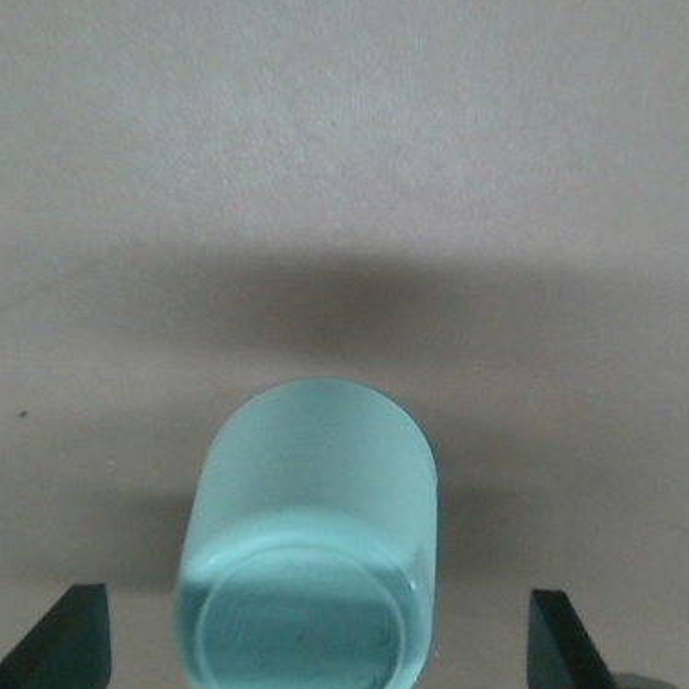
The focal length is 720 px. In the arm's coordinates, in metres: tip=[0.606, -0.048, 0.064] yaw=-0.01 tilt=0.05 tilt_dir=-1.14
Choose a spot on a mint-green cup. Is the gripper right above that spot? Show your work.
Mint-green cup: pixel (310, 614)
Spot straight below the gripper: (326, 606)
Gap right in the picture: about -0.003 m
Gap up in the picture: about 0.005 m
Picture right, in the arm's axes = (cos(yaw), sin(yaw)) = (cos(-0.01), sin(-0.01)) = (1.000, -0.010)
Picture up, in the arm's axes = (-sin(yaw), cos(yaw)) = (0.010, 1.000)
Move = gap right * picture right + gap up * picture up = -0.003 * (1.000, -0.010) + 0.005 * (0.010, 1.000) = (-0.003, 0.005) m
Goal = tip + move = (0.606, -0.048) + (-0.003, 0.005) = (0.603, -0.043) m
Length of the move = sqrt((-0.003)^2 + 0.005^2) = 0.006 m
Lined up (within 0.02 m)? 0.006 < 0.02, so yes
